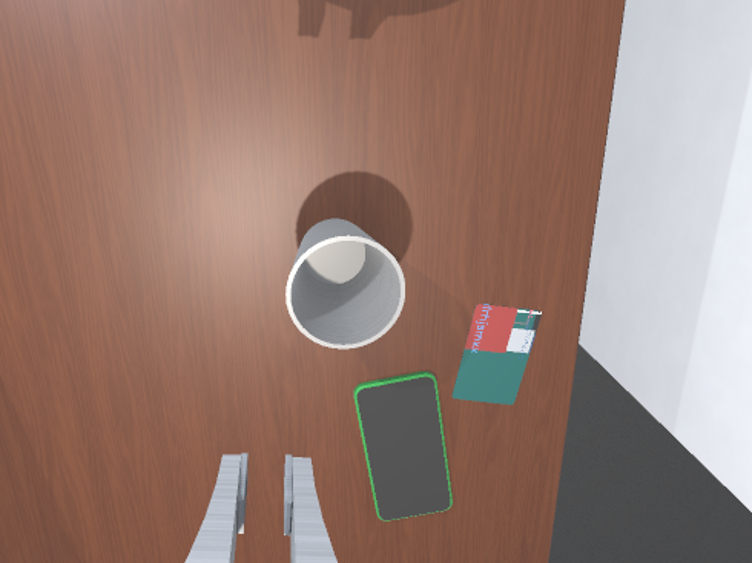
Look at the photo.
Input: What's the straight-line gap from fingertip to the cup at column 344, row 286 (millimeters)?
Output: 330
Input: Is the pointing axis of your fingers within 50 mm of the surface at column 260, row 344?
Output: No
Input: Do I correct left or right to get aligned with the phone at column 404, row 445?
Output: right
